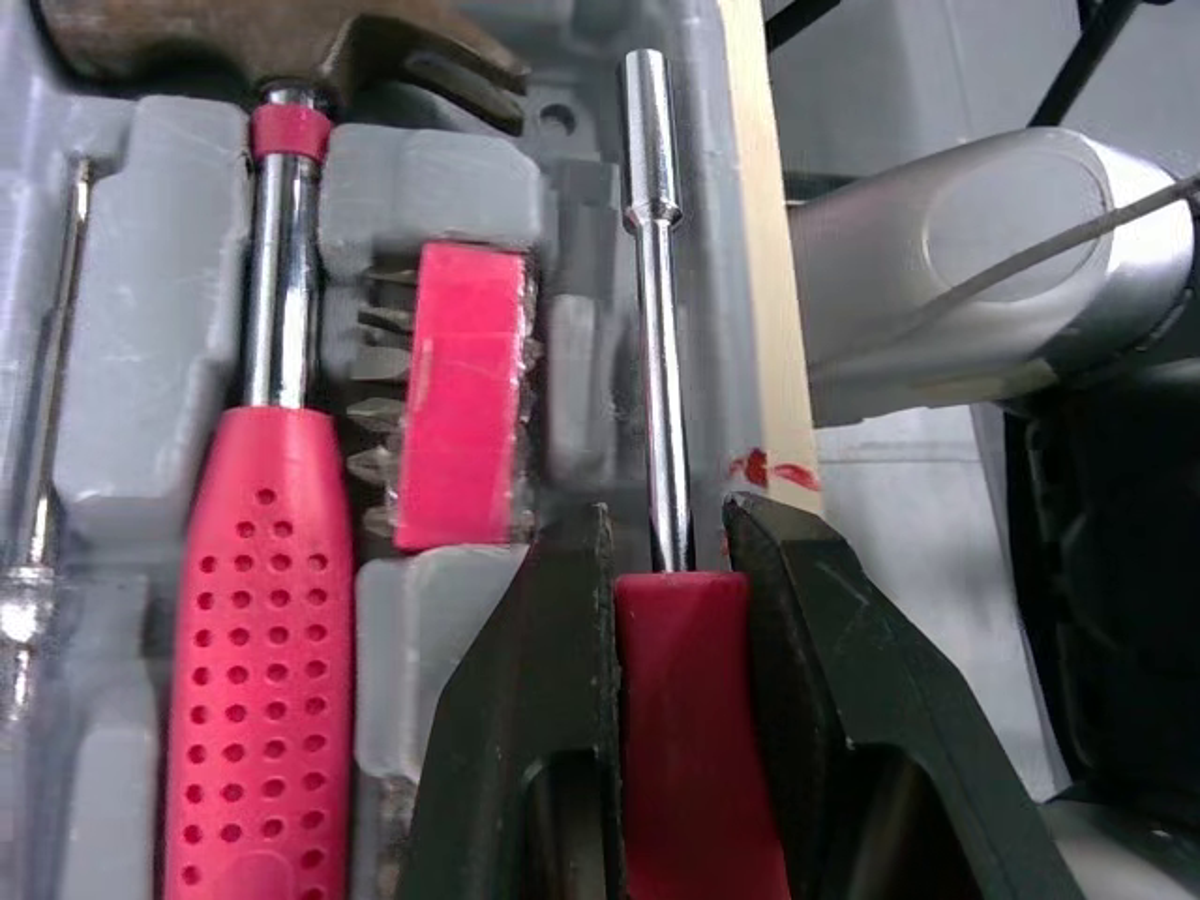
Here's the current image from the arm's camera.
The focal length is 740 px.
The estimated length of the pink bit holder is 45 millimetres.
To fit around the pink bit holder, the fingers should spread 16 millimetres.
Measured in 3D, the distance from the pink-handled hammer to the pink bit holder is 34 millimetres.
